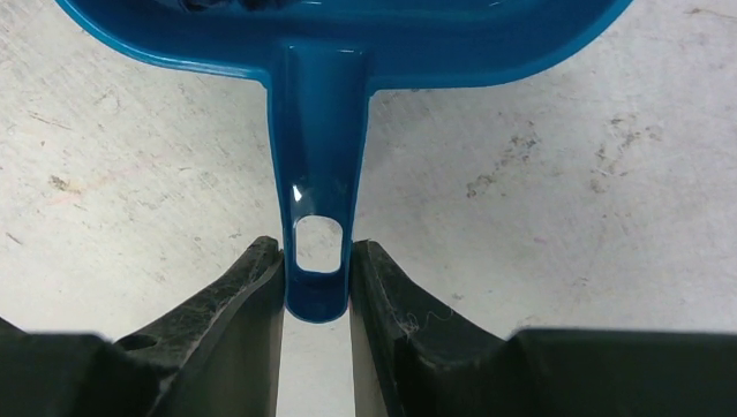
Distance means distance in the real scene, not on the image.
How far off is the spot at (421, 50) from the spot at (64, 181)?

The Euclidean distance from the spot at (64, 181) to the spot at (421, 50) measures 13.4 centimetres.

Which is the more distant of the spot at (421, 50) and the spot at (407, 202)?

Of the spot at (421, 50) and the spot at (407, 202), the more distant from the viewpoint is the spot at (407, 202).

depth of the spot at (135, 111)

The spot at (135, 111) appears at a camera distance of 14.5 centimetres.

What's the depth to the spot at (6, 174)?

From the look of it, the spot at (6, 174) is 16.3 centimetres from the camera.

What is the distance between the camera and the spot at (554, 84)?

The camera's distance to the spot at (554, 84) comes out to 14.0 centimetres.

